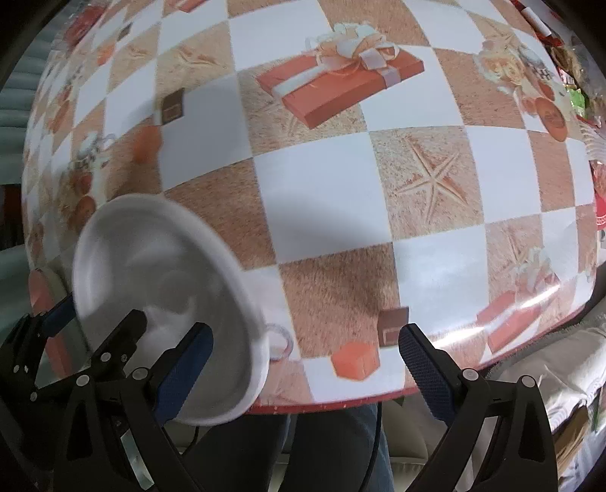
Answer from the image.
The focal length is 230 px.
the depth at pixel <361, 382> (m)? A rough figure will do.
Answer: 0.12 m
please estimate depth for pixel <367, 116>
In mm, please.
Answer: 90 mm
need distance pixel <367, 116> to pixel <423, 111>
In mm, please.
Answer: 30 mm
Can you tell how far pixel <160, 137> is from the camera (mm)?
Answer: 101 mm
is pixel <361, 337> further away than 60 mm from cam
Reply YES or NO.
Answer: YES
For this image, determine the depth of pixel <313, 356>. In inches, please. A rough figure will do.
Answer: 5 in
